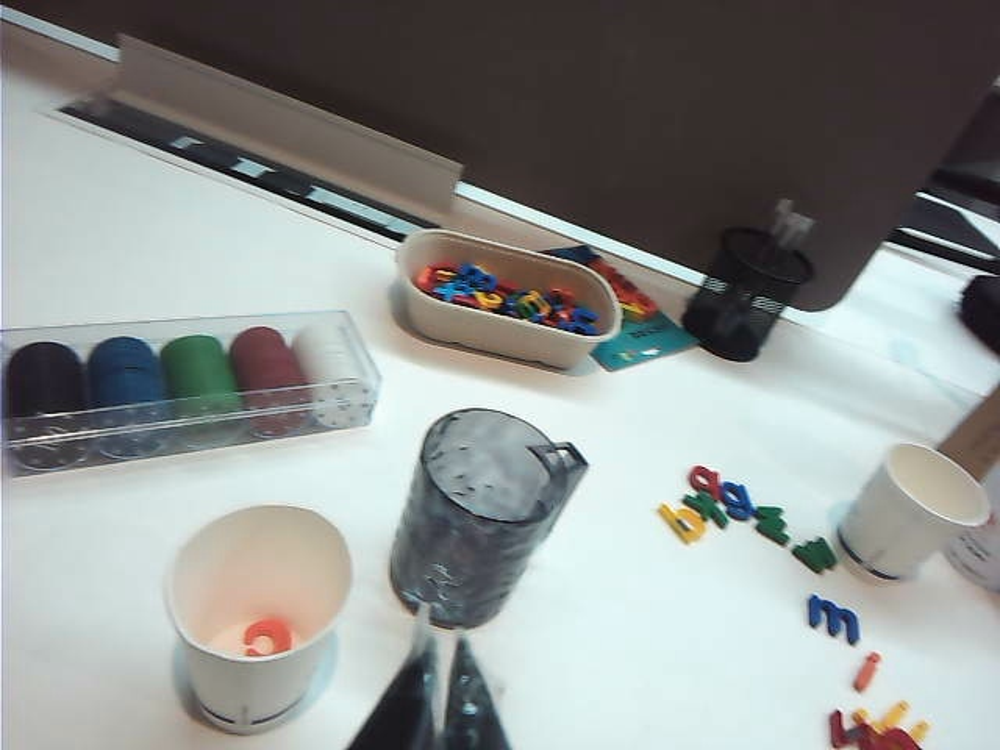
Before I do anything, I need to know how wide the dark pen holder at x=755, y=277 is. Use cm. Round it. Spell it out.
eight centimetres
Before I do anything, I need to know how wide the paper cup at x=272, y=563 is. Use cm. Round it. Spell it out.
seven centimetres
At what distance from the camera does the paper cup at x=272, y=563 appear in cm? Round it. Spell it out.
thirty-three centimetres
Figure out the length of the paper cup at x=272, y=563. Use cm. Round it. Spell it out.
ten centimetres
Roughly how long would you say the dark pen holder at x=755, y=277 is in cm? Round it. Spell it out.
twelve centimetres
